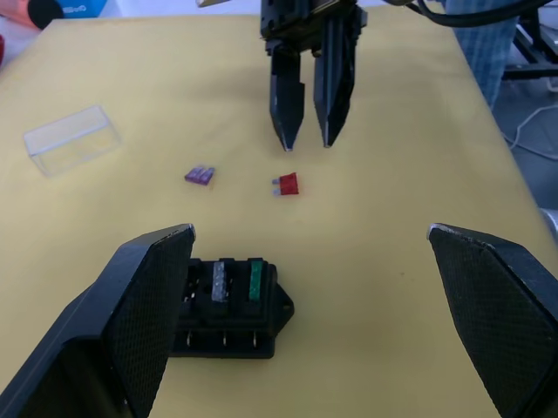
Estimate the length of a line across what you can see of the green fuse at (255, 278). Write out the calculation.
Real size ≈ 2.0 cm
Edge pixels: (253, 300), (257, 261)
Size in the image = √((257 - 253)² + (300 - 261)²) = 39 px
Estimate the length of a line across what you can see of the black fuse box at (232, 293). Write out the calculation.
Real size ≈ 4.8 cm
Edge pixels: (231, 357), (233, 259)
Size in the image = √((233 - 231)² + (357 - 259)²) = 98 px
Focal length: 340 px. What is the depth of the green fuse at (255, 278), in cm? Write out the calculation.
Distance from the camera = focal length · real size / size in the image = 340 · 2.0 / 39 = 17.4 cm
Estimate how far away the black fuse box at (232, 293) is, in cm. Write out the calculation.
Distance from the camera = focal length · real size / size in the image = 340 · 4.8 / 98 = 16.7 cm
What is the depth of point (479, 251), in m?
0.077
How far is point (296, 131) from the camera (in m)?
0.247
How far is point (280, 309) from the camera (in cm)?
18.0
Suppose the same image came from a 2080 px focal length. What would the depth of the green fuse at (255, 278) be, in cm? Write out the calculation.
Distance from the camera = focal length · real size / size in the image = 2080 · 2.0 / 39 = 106.7 cm
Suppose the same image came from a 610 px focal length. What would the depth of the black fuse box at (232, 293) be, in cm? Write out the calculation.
Distance from the camera = focal length · real size / size in the image = 610 · 4.8 / 98 = 29.9 cm
